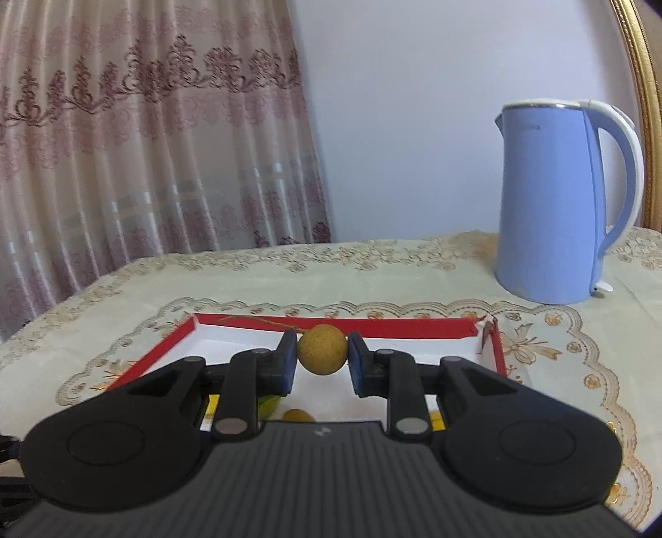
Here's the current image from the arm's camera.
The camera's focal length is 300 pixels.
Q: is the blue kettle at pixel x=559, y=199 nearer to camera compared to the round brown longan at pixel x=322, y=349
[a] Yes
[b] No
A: b
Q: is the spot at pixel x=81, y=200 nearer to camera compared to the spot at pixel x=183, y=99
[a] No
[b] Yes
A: b
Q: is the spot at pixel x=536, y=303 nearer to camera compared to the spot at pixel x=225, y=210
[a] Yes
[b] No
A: a
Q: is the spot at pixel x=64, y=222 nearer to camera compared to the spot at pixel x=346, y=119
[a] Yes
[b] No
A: a
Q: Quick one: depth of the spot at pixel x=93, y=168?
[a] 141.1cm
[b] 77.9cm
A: b
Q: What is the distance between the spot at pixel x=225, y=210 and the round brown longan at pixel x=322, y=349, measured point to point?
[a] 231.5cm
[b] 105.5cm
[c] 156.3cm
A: b
